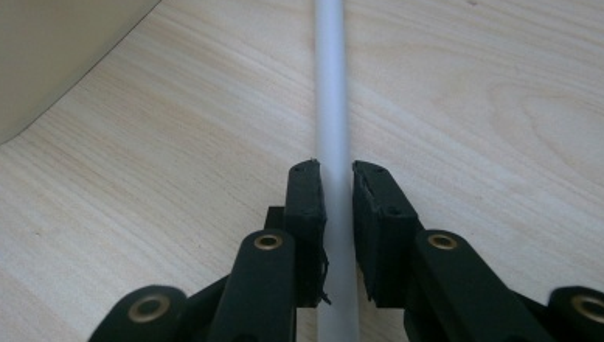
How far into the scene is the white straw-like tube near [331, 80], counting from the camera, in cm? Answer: about 12.3 centimetres
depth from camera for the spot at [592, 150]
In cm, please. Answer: about 11.9 centimetres
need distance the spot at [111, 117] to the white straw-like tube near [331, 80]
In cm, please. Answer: about 9.0 centimetres
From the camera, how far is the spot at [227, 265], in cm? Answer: about 11.1 centimetres
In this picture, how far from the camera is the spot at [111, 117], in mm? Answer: about 136 millimetres
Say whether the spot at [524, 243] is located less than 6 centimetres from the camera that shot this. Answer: no
